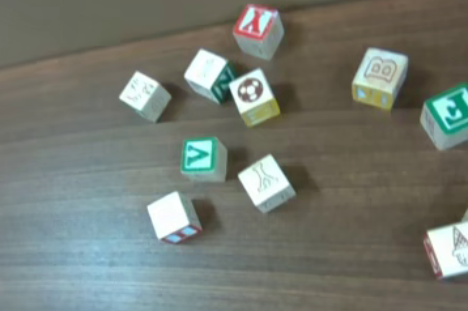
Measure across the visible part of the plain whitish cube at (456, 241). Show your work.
Physical size: about 2.9 cm
Endpoints: (452, 225), (464, 272)
Size in pixels = sqrt((464 - 452)^2 + (272 - 225)^2) = 49 px
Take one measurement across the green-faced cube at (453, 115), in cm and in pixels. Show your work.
Physical size: about 3.6 cm
Endpoints: (442, 92), (465, 140)
Size in pixels = sqrt((465 - 442)^2 + (140 - 92)^2) = 53 px
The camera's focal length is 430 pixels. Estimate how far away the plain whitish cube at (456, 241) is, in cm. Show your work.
Depth = focal length * physical size / size in pixels = 430 * 2.9 / 49 = 25.4 cm
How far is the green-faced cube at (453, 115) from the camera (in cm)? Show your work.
Depth = focal length * physical size / size in pixels = 430 * 3.6 / 53 = 29.2 cm
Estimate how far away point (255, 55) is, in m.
0.379
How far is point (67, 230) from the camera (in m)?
0.411
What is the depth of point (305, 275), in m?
0.321
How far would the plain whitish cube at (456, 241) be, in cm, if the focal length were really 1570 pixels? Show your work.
Depth = focal length * physical size / size in pixels = 1570 * 2.9 / 49 = 92.9 cm
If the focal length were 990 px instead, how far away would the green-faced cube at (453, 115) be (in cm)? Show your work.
Depth = focal length * physical size / size in pixels = 990 * 3.6 / 53 = 67.2 cm
